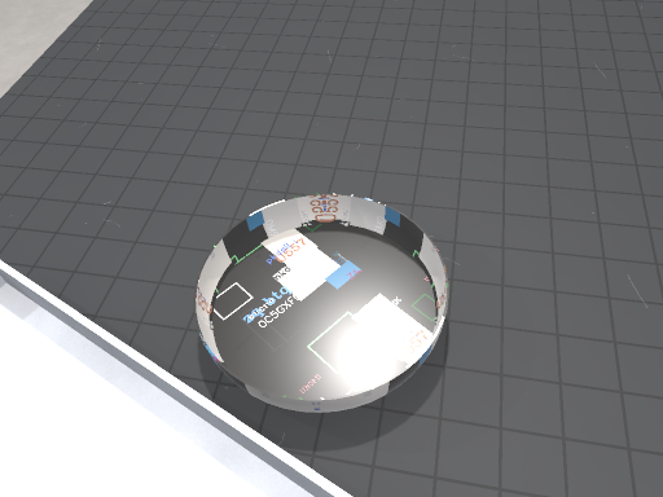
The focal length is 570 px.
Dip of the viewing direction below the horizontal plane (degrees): 50
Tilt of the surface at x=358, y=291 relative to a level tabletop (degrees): 0
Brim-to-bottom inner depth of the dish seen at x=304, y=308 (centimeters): 1.9
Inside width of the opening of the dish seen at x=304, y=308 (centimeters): 11.7
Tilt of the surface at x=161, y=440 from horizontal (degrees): 0
